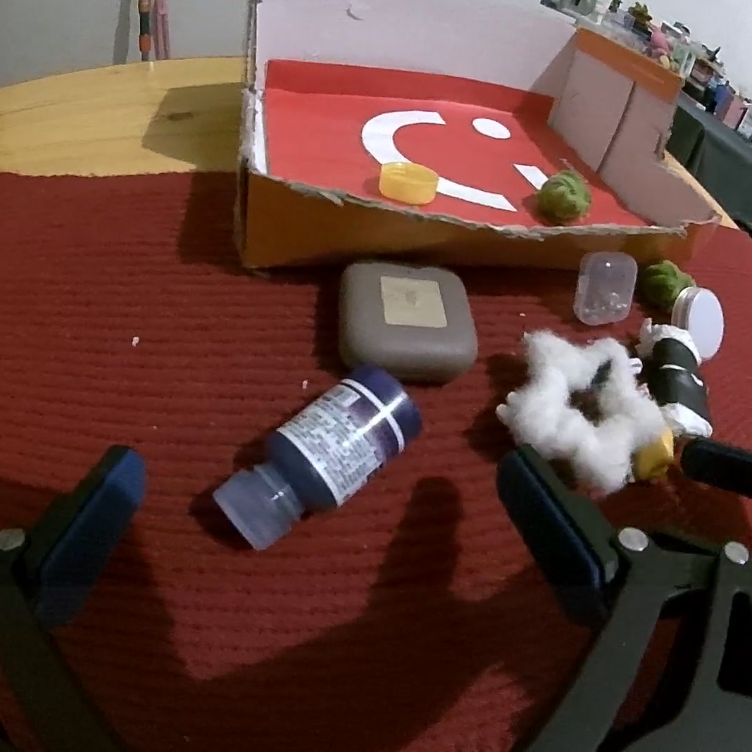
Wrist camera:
Measure the width of the blue bottle from the image. (in mm) No need to be exact.
=> 26
Which one is more in the foreground, the yellow cap @ 403,181 or the cardboard box?
=> yellow cap
